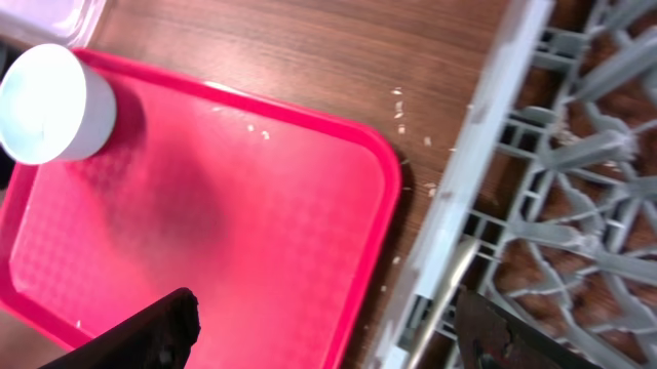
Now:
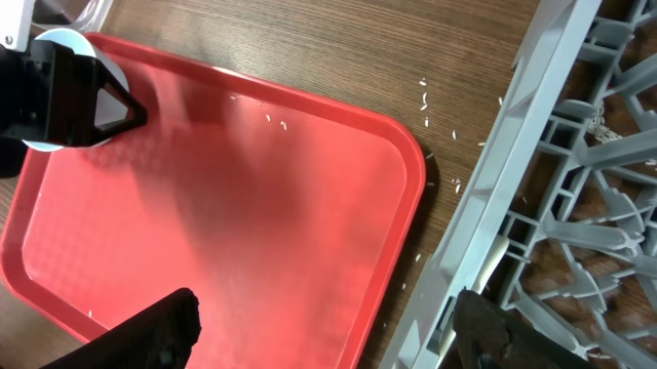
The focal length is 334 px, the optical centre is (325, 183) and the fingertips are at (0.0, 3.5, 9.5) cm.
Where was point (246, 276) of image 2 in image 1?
[231, 282]
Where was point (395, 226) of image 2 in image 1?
[374, 230]
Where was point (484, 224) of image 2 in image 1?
[448, 227]
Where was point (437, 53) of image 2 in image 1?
[410, 64]
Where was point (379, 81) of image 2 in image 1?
[356, 91]
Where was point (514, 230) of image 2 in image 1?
[487, 231]
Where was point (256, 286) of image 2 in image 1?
[239, 293]
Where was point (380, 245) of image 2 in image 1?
[359, 249]
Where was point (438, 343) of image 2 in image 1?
[411, 341]
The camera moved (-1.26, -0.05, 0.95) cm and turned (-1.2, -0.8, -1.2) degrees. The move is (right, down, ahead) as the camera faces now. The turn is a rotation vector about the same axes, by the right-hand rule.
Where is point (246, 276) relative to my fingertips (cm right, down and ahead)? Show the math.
Match in image 1: (231, 282)
Lens distortion: small, but the shift is too small to rely on once the turn is undone
Depth ~ 29.9 cm
Right of the camera = (x - centre x) * depth / focal length = (246 - 325) * 29.9 / 334 = -7.1 cm
Down from the camera = (y - centre y) * depth / focal length = (276 - 183) * 29.9 / 334 = 8.3 cm
Offset = (right, down, depth) - fingertips = (-7.1, 8.3, 29.9) - (0.0, 3.5, 9.5) = (-7.1, 4.8, 20.4) cm
Would the fingertips close on that exact spot? no
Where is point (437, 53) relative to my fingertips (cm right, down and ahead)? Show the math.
Match in image 1: (410, 64)
Lens distortion: small
Without the rotation = (410, 64) rotated by (1.2, 0.8, 1.2) degrees = (418, 57)
Disparity in x = 418 - 437 = -19 px
Pixels from centre = 418 - 325 = 93 px
Depth = (focal length * move right - pixels from centre * move ahead) / disparity = (334 * (-1.26) - 93 * 0.95) / (-19) = (-420.84 - 88.35) / (-19) = -509.19 / (-19) = 26.8 cm
Right of the camera = (x - centre x) * depth / focal length = (437 - 325) * 26.8 / 334 = 9.0 cm
Down from the camera = (y - centre y) * depth / focal length = (53 - 183) * 26.8 / 334 = -10.4 cm
Offset = (right, down, depth) - fingertips = (9.0, -10.4, 26.8) - (0.0, 3.5, 9.5) = (9.0, -13.9, 17.3) cm
Would the fingertips close on that exact spot? no
